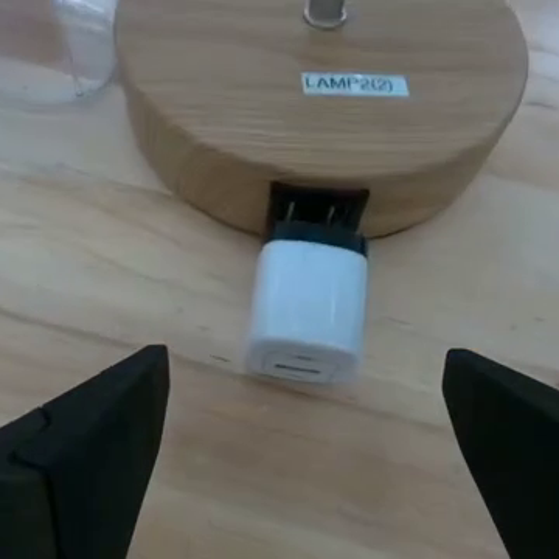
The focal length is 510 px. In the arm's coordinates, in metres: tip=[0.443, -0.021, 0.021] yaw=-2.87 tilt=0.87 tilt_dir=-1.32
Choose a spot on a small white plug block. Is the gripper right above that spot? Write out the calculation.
Small white plug block: at (306, 311)
Going straight down, the gripper lands at: (296, 411)
Error right in the picture ≈ 0.001 m
Error up in the picture ≈ 0.017 m
Picture right, in the arm's axes = (cos(yaw), sin(yaw)) = (cos(-2.87), sin(-2.87)) = (-0.963, -0.268)
Picture up, in the arm's axes = (-sin(yaw), cos(yaw)) = (0.268, -0.963)
Move = error right · picture right + error up · picture up = 0.001 · (-0.963, -0.268) + 0.017 · (0.268, -0.963) = (0.004, -0.017) m
Target = tip + move = (0.443, -0.021) + (0.004, -0.017) = (0.447, -0.038) m
Distance to move = √(0.004² + (-0.017)²) = 0.017 m
Lined up (within 0.02 m)? 0.017 < 0.02, so yes
